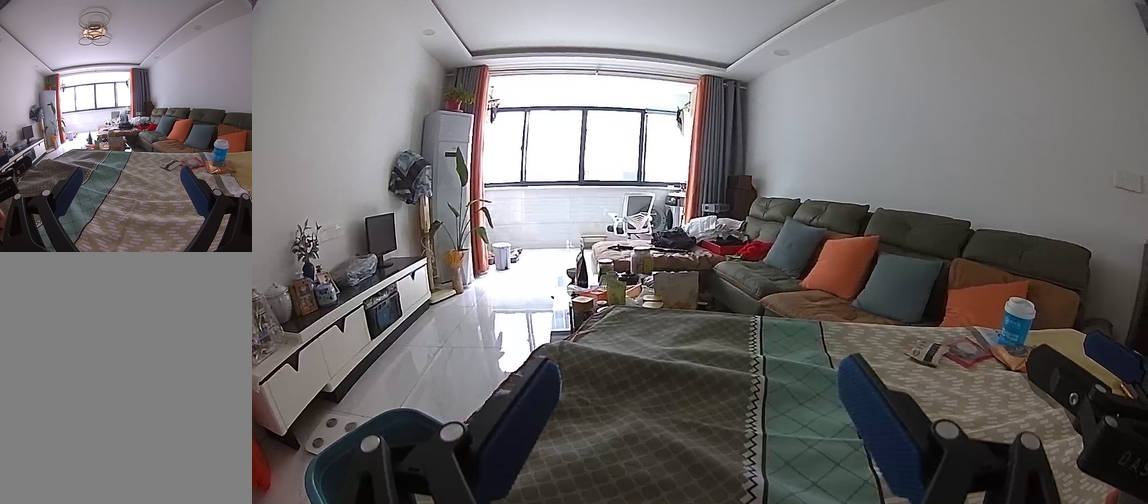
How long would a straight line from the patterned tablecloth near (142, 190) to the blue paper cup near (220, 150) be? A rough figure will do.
Around 1 foot.
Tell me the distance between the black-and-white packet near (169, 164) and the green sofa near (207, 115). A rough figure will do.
That's roughly 5 feet.
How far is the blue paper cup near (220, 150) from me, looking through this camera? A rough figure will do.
Roughly 1 foot from the viewpoint.
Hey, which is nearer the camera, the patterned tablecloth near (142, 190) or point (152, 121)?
The patterned tablecloth near (142, 190) is nearer the lens.
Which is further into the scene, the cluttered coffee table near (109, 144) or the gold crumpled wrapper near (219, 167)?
The cluttered coffee table, I'd say.
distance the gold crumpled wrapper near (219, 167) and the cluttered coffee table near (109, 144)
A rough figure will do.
Estimated: 4 feet.
